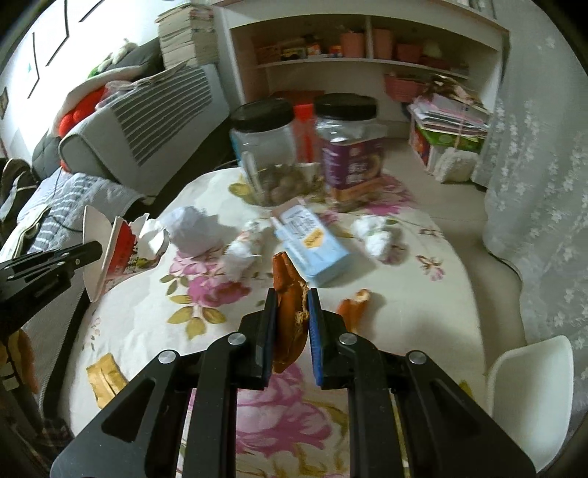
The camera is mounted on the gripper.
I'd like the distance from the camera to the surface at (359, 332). 22.8 cm.
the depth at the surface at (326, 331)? 8.2 cm.
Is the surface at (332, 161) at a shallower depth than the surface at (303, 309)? No.
